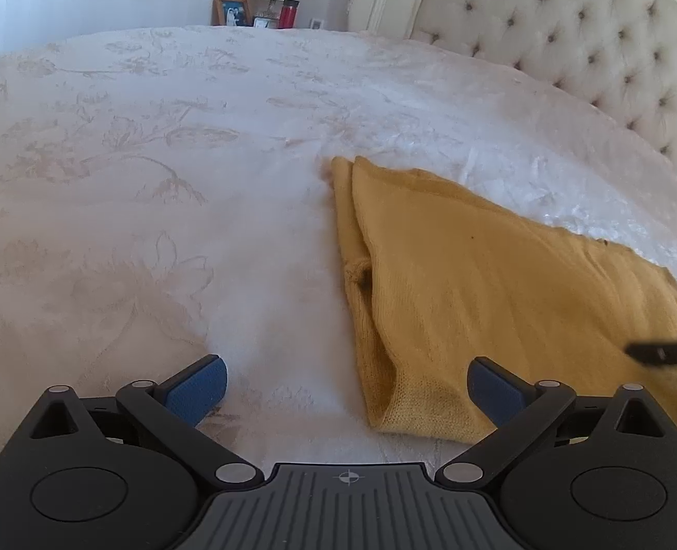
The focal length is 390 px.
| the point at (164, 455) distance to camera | 64 millimeters |
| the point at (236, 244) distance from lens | 193 millimeters |
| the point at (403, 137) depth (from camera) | 390 millimeters |
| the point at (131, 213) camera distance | 188 millimeters |
